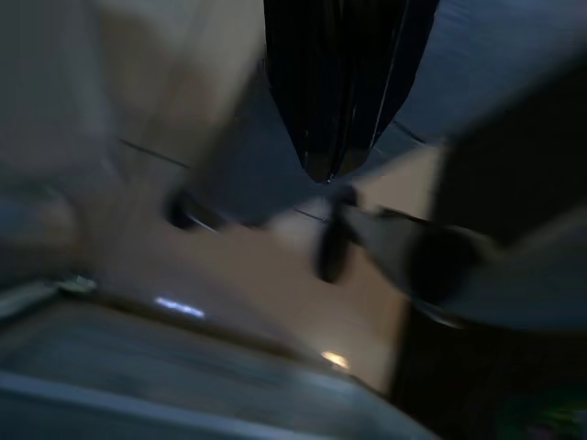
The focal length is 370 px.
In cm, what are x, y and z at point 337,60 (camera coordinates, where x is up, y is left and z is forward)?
(3.1, -0.8, 6.8)

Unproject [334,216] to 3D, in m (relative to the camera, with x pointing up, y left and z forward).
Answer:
(0.016, -0.073, 0.689)

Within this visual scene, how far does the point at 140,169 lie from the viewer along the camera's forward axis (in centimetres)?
56.0

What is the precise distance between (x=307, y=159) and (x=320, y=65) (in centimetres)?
2.5

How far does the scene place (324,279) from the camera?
2.257 feet

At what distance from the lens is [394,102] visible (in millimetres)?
74

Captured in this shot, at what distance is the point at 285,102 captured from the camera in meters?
0.078

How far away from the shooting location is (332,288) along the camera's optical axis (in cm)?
69.4

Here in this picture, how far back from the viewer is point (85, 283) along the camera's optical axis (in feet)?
1.711

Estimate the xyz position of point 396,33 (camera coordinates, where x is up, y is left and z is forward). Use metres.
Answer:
(0.034, -0.018, 0.064)

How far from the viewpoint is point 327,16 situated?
0.208 feet

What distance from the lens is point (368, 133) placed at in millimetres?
82

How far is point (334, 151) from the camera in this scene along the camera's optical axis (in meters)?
0.088
